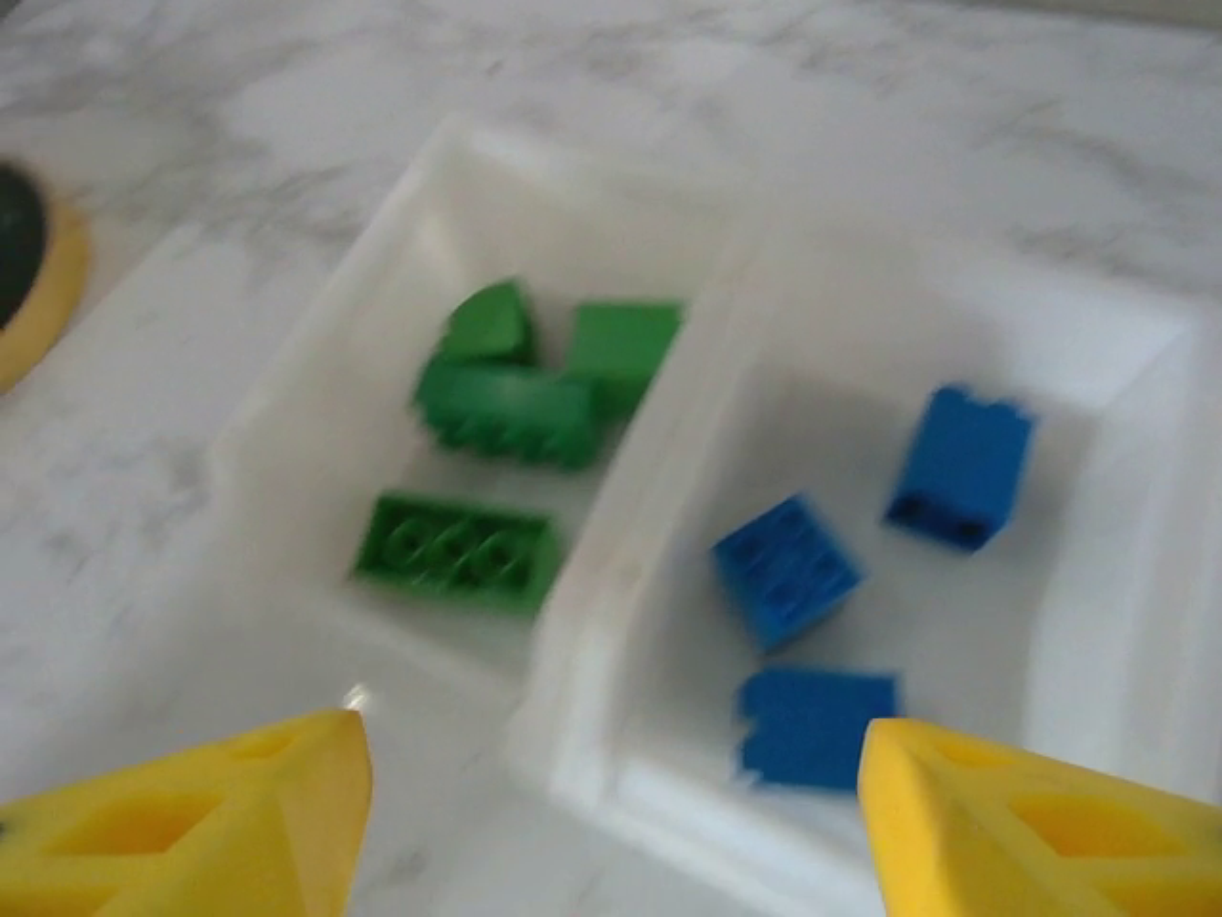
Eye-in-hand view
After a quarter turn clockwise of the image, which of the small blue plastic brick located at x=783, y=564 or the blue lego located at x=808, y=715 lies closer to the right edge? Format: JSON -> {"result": "the small blue plastic brick"}
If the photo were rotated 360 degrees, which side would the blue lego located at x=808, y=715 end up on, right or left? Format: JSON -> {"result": "right"}
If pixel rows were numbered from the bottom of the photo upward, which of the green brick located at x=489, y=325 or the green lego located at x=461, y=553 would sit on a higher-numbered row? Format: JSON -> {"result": "the green brick"}
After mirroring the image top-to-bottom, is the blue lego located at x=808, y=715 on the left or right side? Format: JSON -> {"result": "right"}
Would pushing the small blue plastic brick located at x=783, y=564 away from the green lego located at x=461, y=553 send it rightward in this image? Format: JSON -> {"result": "yes"}
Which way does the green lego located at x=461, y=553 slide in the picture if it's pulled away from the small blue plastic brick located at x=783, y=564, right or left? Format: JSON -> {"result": "left"}
